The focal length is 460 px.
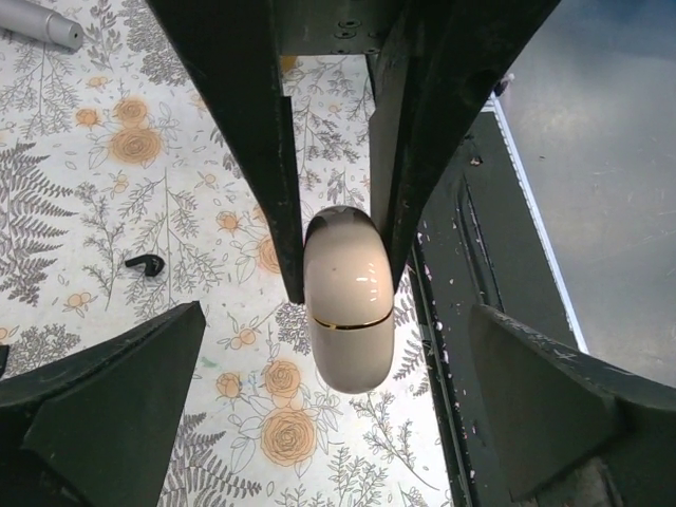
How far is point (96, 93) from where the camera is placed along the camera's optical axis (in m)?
0.437

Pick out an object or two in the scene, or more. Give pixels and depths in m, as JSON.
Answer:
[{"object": "floral cloth", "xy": [49, 190], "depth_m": 0.386}]

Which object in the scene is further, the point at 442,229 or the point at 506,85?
the point at 506,85

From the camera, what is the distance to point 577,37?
575mm

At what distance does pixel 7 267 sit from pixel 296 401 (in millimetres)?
248

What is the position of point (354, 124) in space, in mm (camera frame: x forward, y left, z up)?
(465, -17, 132)

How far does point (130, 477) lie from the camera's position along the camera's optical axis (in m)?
0.095

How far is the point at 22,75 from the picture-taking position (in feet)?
1.425

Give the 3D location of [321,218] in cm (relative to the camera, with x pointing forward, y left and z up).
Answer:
(12.8, 0.5, 1.0)

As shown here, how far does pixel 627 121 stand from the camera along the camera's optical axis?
20.41 inches

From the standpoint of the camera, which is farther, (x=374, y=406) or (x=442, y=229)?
(x=442, y=229)

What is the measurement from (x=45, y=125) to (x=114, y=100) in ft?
0.210

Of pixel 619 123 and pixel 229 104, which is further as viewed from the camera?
pixel 619 123

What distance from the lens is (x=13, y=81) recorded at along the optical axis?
0.430 metres

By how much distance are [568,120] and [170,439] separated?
1.739ft

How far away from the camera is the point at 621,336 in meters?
0.395

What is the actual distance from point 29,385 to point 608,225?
49.3 centimetres

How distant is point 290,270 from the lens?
0.432 feet
